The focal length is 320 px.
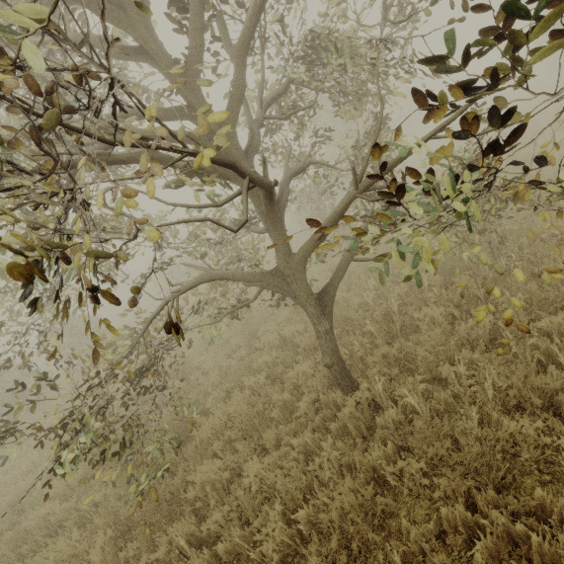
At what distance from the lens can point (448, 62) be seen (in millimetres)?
2383

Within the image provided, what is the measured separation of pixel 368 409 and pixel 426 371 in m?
1.01

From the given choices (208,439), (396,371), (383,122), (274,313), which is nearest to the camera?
(396,371)

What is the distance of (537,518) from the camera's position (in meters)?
2.68

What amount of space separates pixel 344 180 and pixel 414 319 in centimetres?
1259

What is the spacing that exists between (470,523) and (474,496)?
0.76 ft

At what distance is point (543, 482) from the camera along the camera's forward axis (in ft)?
9.59

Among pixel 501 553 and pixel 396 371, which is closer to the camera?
pixel 501 553

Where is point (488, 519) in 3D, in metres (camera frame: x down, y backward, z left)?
(2.07, -2.69, -1.80)

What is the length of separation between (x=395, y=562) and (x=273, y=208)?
3.54m

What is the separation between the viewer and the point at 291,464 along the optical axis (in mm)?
4361

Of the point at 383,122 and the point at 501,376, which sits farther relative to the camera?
the point at 383,122

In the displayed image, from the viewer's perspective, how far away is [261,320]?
944 cm

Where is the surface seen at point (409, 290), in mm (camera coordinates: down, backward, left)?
(177, -6219, -2549)

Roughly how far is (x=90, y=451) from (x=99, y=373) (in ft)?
2.97

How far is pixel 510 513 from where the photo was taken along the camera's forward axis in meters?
2.73

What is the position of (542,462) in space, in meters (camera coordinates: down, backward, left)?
(1.80, -3.06, -2.60)

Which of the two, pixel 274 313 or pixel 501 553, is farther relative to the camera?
pixel 274 313

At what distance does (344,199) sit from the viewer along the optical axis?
3180mm

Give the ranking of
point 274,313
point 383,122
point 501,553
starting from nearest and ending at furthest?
1. point 501,553
2. point 383,122
3. point 274,313

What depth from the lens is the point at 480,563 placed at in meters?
2.45

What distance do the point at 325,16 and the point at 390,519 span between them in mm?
5436

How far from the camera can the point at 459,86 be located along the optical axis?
143 centimetres
